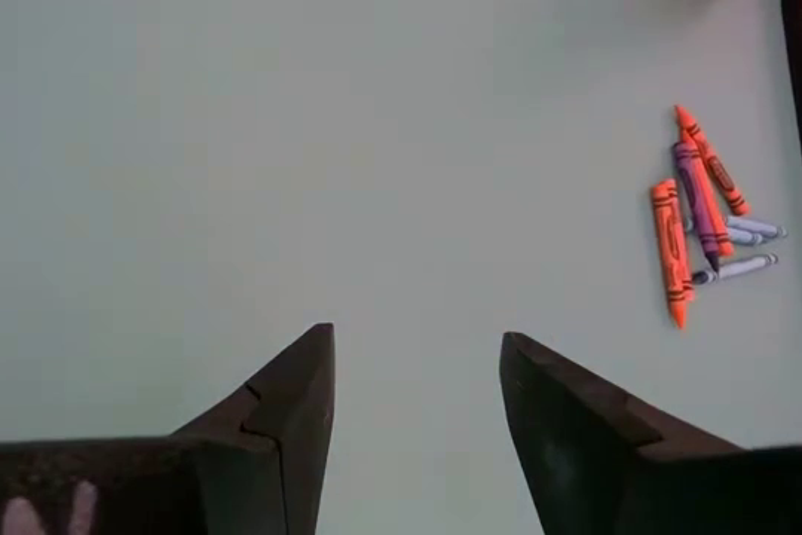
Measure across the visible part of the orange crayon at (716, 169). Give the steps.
Real size ≈ 9.1 cm
Edge pixels: (677, 105), (744, 214)
Apparent size = √((744 − 677)² + (214 − 105)²) = 128 px
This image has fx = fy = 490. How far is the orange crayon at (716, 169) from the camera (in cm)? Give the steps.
Depth = focal length × real size / apparent size = 490 × 9.1 / 128 = 34.8 cm
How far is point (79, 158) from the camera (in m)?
0.189
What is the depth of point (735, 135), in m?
0.360
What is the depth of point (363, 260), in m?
0.229
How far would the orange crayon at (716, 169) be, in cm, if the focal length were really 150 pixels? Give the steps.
Depth = focal length × real size / apparent size = 150 × 9.1 / 128 = 10.7 cm
